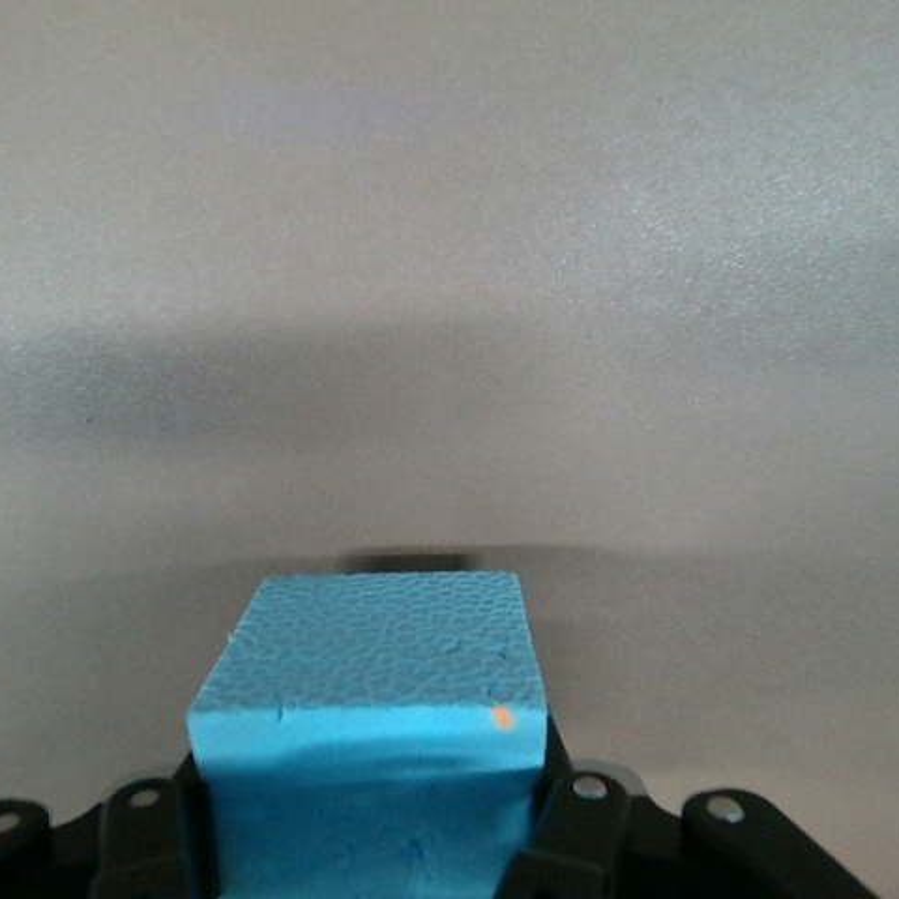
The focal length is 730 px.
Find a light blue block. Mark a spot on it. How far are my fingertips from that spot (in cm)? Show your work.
Where the fingertips would meet: at (387, 716), depth ≈ 16.4 cm
Light blue block: at (369, 710), depth ≈ 11.4 cm
Forward = object depth − fingertip depth = 11.4 − 16.4 = -5.0 cm
Right of the fingertips ≈ 0.0 cm
Down from the fingertips ≈ -1.9 cm
Distance = √(forward² + right² + down²) = √((-5.0)² + 0.0² + (-1.9)²) = 5.3 cm
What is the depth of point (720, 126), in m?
0.166
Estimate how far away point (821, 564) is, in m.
0.185
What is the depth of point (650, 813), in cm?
11.5
